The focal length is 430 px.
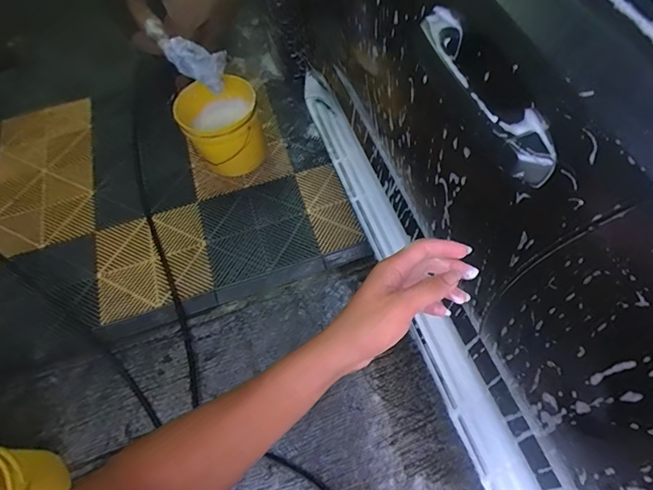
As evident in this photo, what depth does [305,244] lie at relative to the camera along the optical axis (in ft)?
5.454

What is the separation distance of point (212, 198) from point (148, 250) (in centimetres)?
32.4

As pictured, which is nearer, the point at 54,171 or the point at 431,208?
the point at 431,208

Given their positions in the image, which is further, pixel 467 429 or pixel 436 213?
pixel 467 429

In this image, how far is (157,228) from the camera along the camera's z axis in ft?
5.967

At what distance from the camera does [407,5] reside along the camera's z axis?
1.874ft

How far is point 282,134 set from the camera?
199.9 centimetres

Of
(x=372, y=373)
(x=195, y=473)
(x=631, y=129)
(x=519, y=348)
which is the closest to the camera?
(x=631, y=129)

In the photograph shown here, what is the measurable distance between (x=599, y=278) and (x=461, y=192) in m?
0.247

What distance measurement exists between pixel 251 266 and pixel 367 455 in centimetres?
77.2

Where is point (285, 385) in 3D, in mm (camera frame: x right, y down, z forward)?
(-34, 123, 384)

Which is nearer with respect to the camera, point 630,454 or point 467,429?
point 630,454

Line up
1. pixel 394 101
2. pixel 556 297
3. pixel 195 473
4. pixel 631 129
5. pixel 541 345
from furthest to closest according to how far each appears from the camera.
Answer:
pixel 394 101
pixel 541 345
pixel 556 297
pixel 195 473
pixel 631 129

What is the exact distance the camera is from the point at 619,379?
39.8 cm

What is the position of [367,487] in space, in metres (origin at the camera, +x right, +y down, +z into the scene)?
(0.129, 0.744, 1.316)

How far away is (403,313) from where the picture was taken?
14.08 inches

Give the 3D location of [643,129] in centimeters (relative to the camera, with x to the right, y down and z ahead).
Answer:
(26.0, -9.5, 32.6)

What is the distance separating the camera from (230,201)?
5.957 feet

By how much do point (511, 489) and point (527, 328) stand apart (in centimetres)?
65.4

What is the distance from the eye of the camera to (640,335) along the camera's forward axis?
0.358 metres

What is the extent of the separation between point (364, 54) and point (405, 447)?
1.163 meters

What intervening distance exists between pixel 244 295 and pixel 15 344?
0.851 meters

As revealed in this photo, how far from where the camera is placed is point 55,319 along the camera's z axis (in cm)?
171.4
